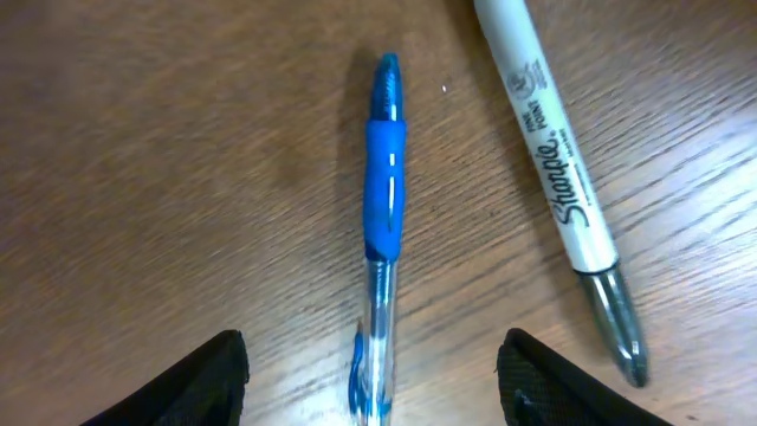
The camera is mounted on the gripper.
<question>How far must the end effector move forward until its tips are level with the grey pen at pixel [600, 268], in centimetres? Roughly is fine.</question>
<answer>2 centimetres.</answer>
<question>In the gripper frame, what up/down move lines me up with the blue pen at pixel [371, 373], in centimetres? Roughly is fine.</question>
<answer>4 centimetres down.</answer>
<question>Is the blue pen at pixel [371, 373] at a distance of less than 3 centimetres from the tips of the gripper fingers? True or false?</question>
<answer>False.</answer>
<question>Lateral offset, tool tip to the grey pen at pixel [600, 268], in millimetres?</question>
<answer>64 millimetres to the right.</answer>
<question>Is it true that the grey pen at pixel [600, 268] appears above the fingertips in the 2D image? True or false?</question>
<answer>True.</answer>
